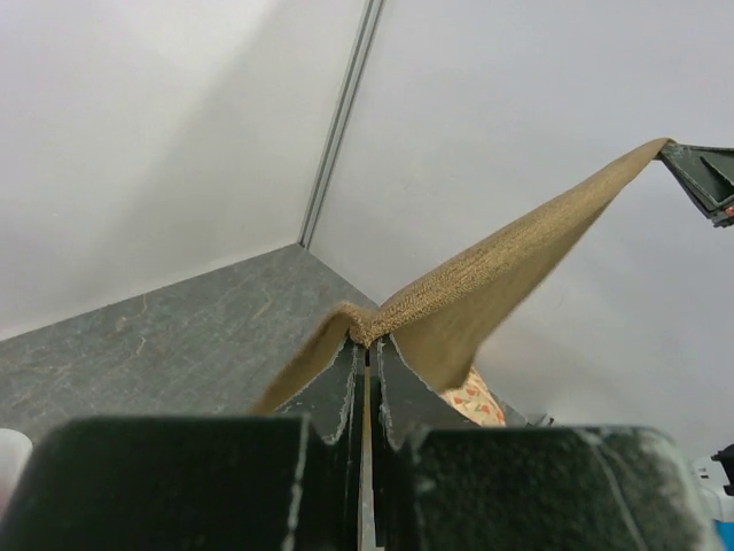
> Distance from camera to the point at (491, 216) minus distance to the point at (371, 364): what is it?
Options: 147.5 cm | 80.1 cm
80.1 cm
> Distance from camera to the point at (275, 253) minus distance to the point at (262, 157): what is it?
Options: 8.8 cm | 18.0 cm
18.0 cm
> How far is the point at (275, 253) away from the point at (590, 389)?
Options: 39.9 cm | 76.4 cm
76.4 cm
> How far is the point at (590, 389) from where the picture was taken?
Options: 18.8 cm | 89.7 cm | 41.1 cm
89.7 cm
